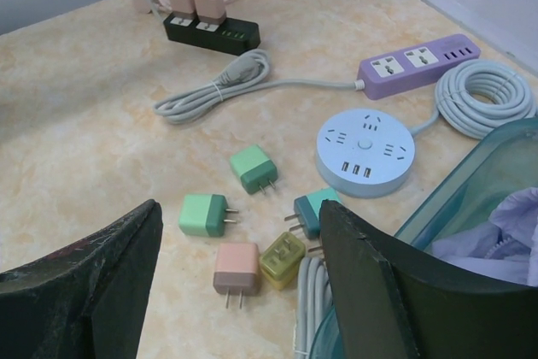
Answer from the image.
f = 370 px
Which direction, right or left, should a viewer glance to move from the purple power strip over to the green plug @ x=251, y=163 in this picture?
left

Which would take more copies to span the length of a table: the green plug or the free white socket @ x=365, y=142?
the green plug

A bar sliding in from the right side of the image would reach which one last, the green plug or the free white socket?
the green plug

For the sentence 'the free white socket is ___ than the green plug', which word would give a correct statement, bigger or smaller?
bigger

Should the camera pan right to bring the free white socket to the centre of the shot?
yes

